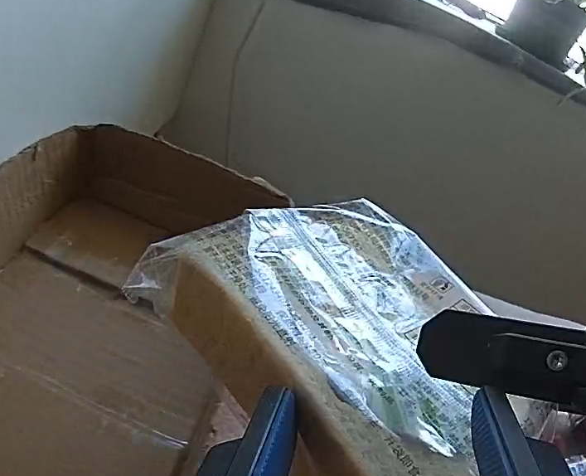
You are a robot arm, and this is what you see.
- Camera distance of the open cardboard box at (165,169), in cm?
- 35.2 centimeters.
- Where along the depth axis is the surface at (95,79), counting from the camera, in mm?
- 477 millimeters.
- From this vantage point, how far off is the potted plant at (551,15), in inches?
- 27.2 inches.
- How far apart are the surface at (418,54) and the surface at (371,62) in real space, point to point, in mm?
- 74 millimeters.
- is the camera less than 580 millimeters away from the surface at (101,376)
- Yes.
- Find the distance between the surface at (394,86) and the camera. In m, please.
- 0.760 meters.
